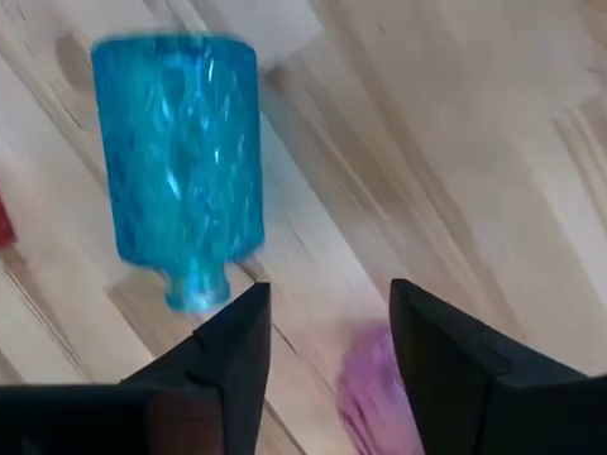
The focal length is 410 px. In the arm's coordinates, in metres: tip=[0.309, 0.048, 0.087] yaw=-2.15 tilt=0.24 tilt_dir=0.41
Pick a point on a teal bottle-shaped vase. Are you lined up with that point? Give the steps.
Teal bottle-shaped vase: at (176, 80)
Where the gripper would land: (354, 222)
Gap right in the picture ≈ -0.056 m
Gap up in the picture ≈ 0.060 m
Picture right, in the arm's axes = (cos(yaw), sin(yaw)) = (cos(-2.15), sin(-2.15)) = (-0.547, -0.837)
Picture up, in the arm's axes = (-sin(yaw), cos(yaw)) = (0.837, -0.547)
Move = gap right × picture right + gap up × picture up = -0.056 × (-0.547, -0.837) + 0.060 × (0.837, -0.547) = (0.081, 0.014) m
New position = tip + move = (0.309, 0.048) + (0.081, 0.014) = (0.390, 0.062) m
Length of the move = √(0.081² + 0.014²) = 0.082 m
Lined up (within 0.02 m)? 0.082 ≥ 0.02, so no
